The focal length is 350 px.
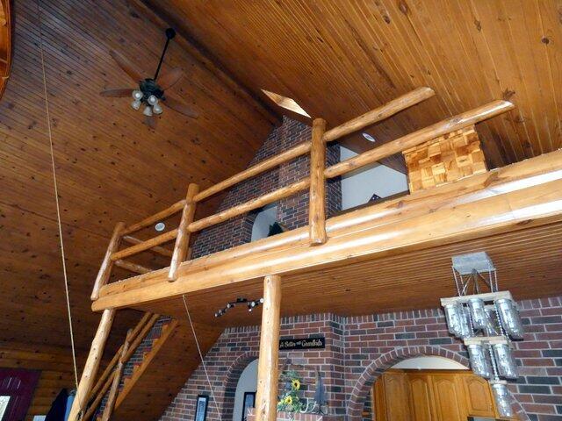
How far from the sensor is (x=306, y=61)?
13.4 ft

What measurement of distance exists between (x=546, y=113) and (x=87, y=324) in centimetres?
848

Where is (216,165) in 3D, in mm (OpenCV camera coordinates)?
(-1428, -1000, 7816)

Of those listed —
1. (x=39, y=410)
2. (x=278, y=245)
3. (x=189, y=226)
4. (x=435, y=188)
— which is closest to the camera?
(x=435, y=188)

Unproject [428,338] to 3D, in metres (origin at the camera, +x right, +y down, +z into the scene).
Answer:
(1.86, 1.61, 4.44)

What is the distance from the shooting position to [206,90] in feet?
22.3

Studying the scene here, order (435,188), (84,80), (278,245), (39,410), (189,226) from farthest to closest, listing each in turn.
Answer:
(39,410)
(84,80)
(189,226)
(278,245)
(435,188)

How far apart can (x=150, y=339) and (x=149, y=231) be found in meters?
2.34

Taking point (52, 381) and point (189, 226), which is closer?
point (189, 226)

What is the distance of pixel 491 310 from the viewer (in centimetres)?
280

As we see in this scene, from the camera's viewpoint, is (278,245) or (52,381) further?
(52,381)

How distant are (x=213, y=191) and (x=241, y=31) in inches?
88.3

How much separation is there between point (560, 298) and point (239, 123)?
616 centimetres

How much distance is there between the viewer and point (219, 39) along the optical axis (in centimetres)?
553

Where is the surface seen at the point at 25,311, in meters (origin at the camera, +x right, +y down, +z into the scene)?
(-4.83, 1.91, 6.67)

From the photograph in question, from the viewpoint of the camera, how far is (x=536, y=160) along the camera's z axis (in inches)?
88.5

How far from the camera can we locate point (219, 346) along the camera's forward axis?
6.55 meters

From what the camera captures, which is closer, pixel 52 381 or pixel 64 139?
pixel 64 139

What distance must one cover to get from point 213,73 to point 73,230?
3.90m

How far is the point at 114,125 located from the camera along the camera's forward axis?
6.18 meters

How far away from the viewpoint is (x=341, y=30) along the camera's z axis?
319 centimetres

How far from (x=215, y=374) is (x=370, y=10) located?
239 inches

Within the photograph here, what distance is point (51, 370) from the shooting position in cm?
734
